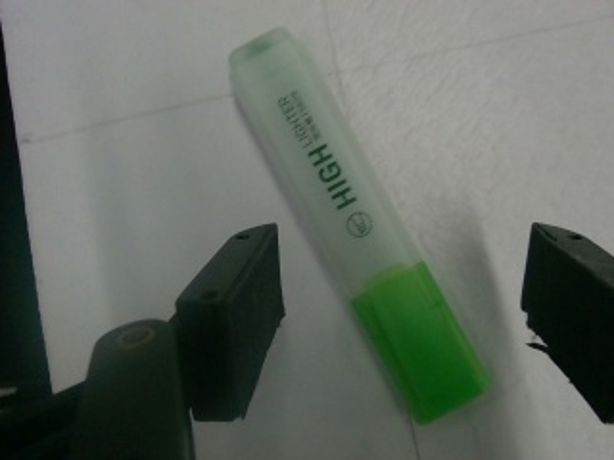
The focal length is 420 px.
Q: Can you estimate how wide the green highlighter actually is (inches)? Just the number.
A: 0.9
Q: Tell me the distance from the viewpoint to the green highlighter. I need it in inches. Just the number.
A: 4.5
Q: What's the span of the green highlighter along its longest direction (inches)? Just the number.
A: 4.6
